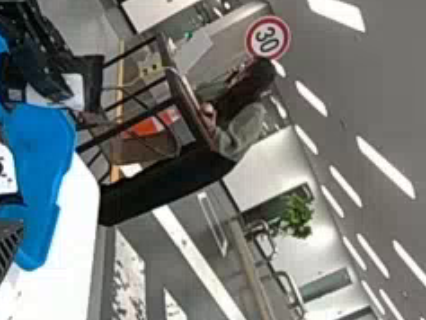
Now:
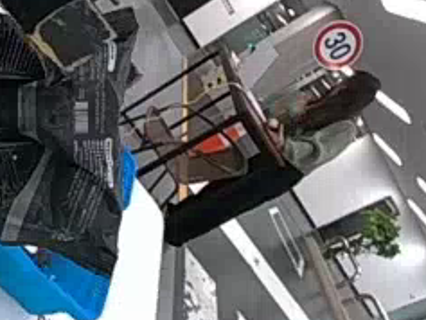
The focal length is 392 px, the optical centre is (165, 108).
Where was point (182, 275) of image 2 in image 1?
[112, 255]
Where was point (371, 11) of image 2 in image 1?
[298, 9]
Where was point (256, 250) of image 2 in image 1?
[184, 232]
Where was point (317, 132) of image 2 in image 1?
[245, 117]
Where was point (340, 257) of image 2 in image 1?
[260, 239]
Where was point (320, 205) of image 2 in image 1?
[245, 190]
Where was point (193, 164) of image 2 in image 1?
[127, 146]
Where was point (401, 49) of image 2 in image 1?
[323, 47]
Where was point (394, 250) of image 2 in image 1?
[306, 231]
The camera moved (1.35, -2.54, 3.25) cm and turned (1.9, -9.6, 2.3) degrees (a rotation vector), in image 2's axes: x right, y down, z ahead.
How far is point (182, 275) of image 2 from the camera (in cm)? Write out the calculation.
Same point in image 1: (112, 255)
Lens distortion: small
Without the rotation = (112, 255) rotated by (-1.9, 9.6, -2.3) degrees = (184, 270)
Parallax in y = 270 - 275 = -5 px, too small to triangulate
Estimated depth ≈ 249.1 cm
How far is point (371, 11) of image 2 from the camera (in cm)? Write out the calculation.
Same point in image 1: (298, 9)
Lens distortion: small
Without the rotation = (298, 9) rotated by (-1.9, 9.6, -2.3) degrees = (371, 9)
Parallax in y = 9 - 11 = -2 px, too small to triangulate
Estimated depth ≈ 473.5 cm
